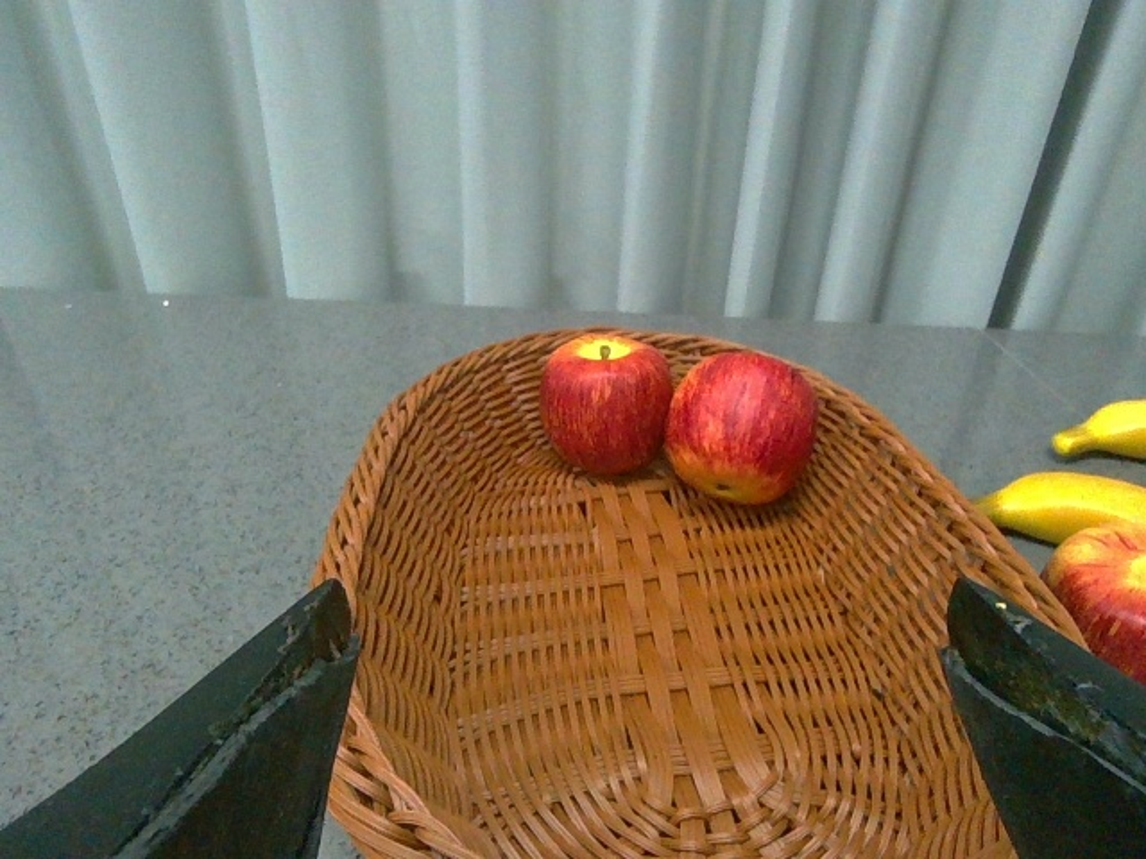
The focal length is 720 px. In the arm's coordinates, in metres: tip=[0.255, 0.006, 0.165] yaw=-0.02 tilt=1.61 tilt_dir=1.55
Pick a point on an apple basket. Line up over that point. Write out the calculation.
Apple basket: pixel (615, 666)
Where the gripper would land: below the picture
Offset right in the picture ≈ 0.011 m
Offset up in the picture ≈ 0.115 m
Picture right, in the arm's axes = (cos(yaw), sin(yaw)) = (cos(-0.02), sin(-0.02)) = (1.000, -0.020)
Picture up, in the arm's axes = (-sin(yaw), cos(yaw)) = (0.020, 1.000)
Move = offset right × picture right + offset up × picture up = 0.011 × (1.000, -0.020) + 0.115 × (0.020, 1.000) = (0.013, 0.115) m
Goal = tip + move = (0.255, 0.006) + (0.013, 0.115) = (0.268, 0.121) m
Length of the move = √(0.013² + 0.115²) = 0.116 m
Lined up before the move (within 0.02 m)? 0.116 ≥ 0.02, so no
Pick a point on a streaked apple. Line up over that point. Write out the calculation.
Streaked apple: pixel (1096, 571)
Where the gripper would land: below the picture
Offset right in the picture ≈ 0.188 m
Offset up in the picture ≈ 0.126 m
Picture right, in the arm's axes = (cos(yaw), sin(yaw)) = (cos(-0.02), sin(-0.02)) = (1.000, -0.020)
Picture up, in the arm's axes = (-sin(yaw), cos(yaw)) = (0.020, 1.000)
Move = offset right × picture right + offset up × picture up = 0.188 × (1.000, -0.020) + 0.126 × (0.020, 1.000) = (0.191, 0.122) m
Goal = tip + move = (0.255, 0.006) + (0.191, 0.122) = (0.446, 0.128) m
Length of the move = √(0.191² + 0.122²) = 0.227 m
Lined up before the move (within 0.02 m)? 0.227 ≥ 0.02, so no
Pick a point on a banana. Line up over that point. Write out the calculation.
Banana: pixel (1048, 505)
Where the gripper would land: below the picture
Offset right in the picture ≈ 0.233 m
Offset up in the picture ≈ 0.215 m
Picture right, in the arm's axes = (cos(yaw), sin(yaw)) = (cos(-0.02), sin(-0.02)) = (1.000, -0.020)
Picture up, in the arm's axes = (-sin(yaw), cos(yaw)) = (0.020, 1.000)
Move = offset right × picture right + offset up × picture up = 0.233 × (1.000, -0.020) + 0.215 × (0.020, 1.000) = (0.237, 0.210) m
Goal = tip + move = (0.255, 0.006) + (0.237, 0.210) = (0.492, 0.216) m
Length of the move = √(0.237² + 0.210²) = 0.317 m
Lined up before the move (within 0.02 m)? 0.317 ≥ 0.02, so no
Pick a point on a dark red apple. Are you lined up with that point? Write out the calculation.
Dark red apple: pixel (606, 385)
Where the gripper would land: below the picture
Offset right in the picture ≈ 0.009 m
Offset up in the picture ≈ 0.226 m
Picture right, in the arm's axes = (cos(yaw), sin(yaw)) = (cos(-0.02), sin(-0.02)) = (1.000, -0.020)
Picture up, in the arm's axes = (-sin(yaw), cos(yaw)) = (0.020, 1.000)
Move = offset right × picture right + offset up × picture up = 0.009 × (1.000, -0.020) + 0.226 × (0.020, 1.000) = (0.014, 0.226) m
Goal = tip + move = (0.255, 0.006) + (0.014, 0.226) = (0.269, 0.232) m
Length of the move = √(0.014² + 0.226²) = 0.226 m
Lined up (within 0.02 m)? 0.226 ≥ 0.02, so no
